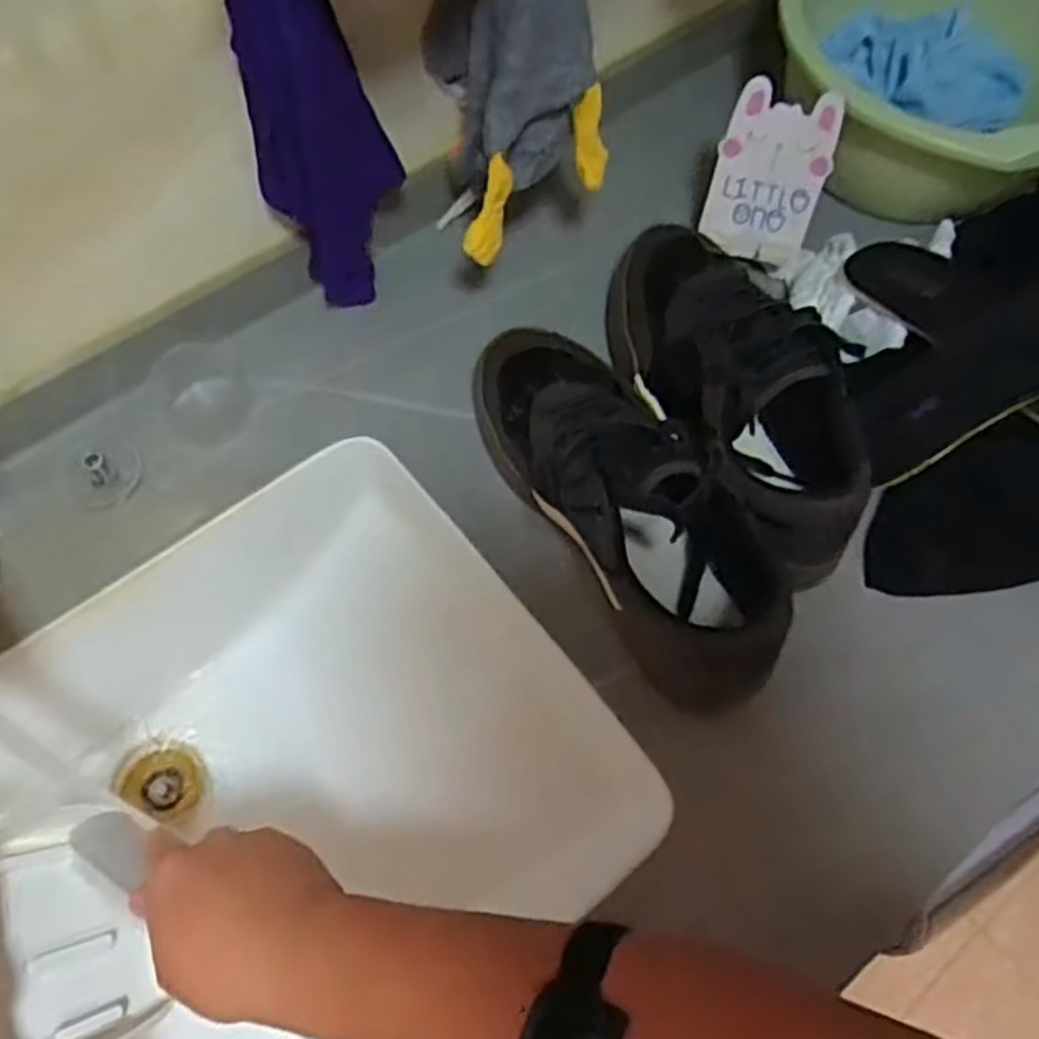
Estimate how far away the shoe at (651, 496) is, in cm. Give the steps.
Edges: (505, 330), (761, 686)
True size across the line of sight ≈ 27.8 cm
Apparent size = √((761 - 505)² + (686 - 330)²) = 438 px
Focal length ≈ 840 px
Distance = focal length × true size / apparent size = 840 × 27.8 / 438 = 53.3 cm
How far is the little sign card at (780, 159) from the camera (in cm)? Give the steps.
Edges: (769, 79), (725, 252)
True size across the line of sight ≈ 13.4 cm
Apparent size = √((769 - 725)² + (252 - 79)²) = 179 px
Distance = focal length × true size / apparent size = 840 × 13.4 / 179 = 62.9 cm
